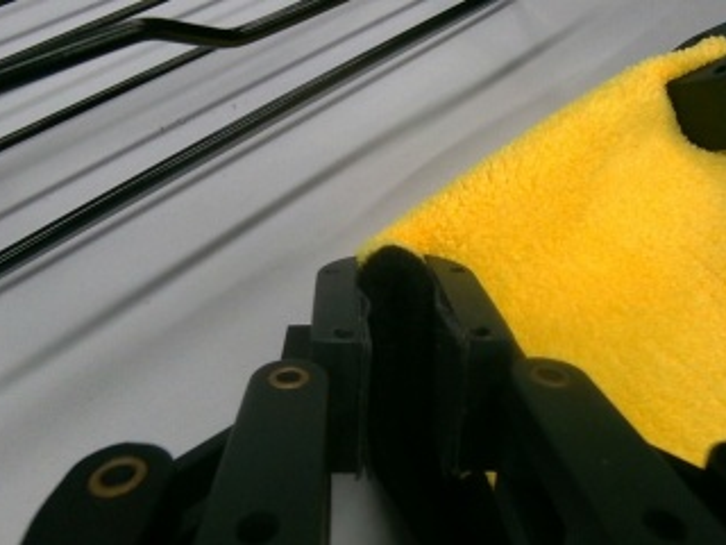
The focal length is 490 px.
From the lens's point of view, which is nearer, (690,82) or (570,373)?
(570,373)

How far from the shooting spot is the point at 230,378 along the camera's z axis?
0.109m

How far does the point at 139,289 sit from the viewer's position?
0.375 feet

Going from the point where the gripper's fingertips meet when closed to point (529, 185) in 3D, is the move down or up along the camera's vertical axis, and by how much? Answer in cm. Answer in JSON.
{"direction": "up", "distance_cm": 2.6}

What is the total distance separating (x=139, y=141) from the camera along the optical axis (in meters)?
0.131

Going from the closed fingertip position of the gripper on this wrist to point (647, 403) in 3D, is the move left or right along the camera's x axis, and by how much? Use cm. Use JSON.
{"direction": "right", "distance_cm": 5.0}

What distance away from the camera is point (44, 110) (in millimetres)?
131

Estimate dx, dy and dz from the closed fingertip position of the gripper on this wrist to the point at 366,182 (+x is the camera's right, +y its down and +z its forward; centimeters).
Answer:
(-0.4, -3.2, 2.1)

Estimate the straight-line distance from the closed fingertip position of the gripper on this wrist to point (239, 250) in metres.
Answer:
0.038

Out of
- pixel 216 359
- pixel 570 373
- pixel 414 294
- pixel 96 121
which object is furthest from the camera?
pixel 96 121

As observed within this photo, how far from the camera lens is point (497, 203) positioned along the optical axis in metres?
0.108

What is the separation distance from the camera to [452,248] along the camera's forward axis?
107mm

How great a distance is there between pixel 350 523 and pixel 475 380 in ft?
0.132

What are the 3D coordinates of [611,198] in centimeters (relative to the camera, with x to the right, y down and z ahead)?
(5.7, -1.7, 11.6)

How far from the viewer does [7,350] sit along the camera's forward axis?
0.105 m

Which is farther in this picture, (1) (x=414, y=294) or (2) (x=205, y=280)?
(2) (x=205, y=280)

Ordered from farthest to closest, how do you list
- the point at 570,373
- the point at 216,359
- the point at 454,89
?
the point at 454,89 → the point at 216,359 → the point at 570,373

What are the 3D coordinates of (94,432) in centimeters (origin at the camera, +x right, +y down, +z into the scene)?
(-5.7, 3.4, 10.1)

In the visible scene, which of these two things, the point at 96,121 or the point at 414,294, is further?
the point at 96,121

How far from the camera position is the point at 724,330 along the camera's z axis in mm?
103

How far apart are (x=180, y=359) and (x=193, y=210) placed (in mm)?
39

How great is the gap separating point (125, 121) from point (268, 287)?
64 mm

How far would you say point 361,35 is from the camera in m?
0.157

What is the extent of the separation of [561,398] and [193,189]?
102 millimetres

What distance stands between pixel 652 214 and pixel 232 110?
111 mm

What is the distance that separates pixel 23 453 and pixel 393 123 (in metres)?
0.122

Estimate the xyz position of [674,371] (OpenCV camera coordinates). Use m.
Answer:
(0.061, 0.019, 0.099)
